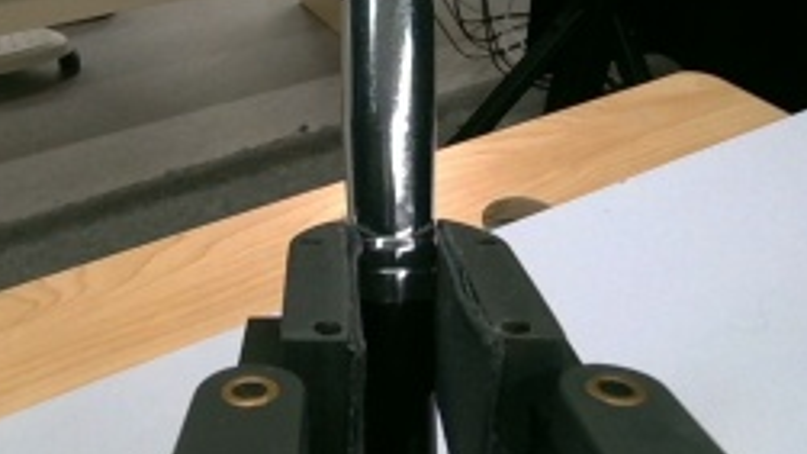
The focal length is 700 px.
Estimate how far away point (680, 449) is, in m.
0.06
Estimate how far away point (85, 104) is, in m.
1.63
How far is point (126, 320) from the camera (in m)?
0.34
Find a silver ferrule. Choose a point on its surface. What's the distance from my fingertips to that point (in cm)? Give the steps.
Where the fingertips would meet: at (382, 287), depth ≈ 11.4 cm
Silver ferrule: at (384, 27), depth ≈ 8.7 cm
Ahead = object depth − fingertip depth = 8.7 − 11.4 = -2.7 cm
Right of the fingertips ≈ -0.2 cm
Down from the fingertips ≈ -3.4 cm
Total distance = √(ahead² + right² + down²) = √((-2.7)² + (-0.2)² + (-3.4)²) = 4.3 cm
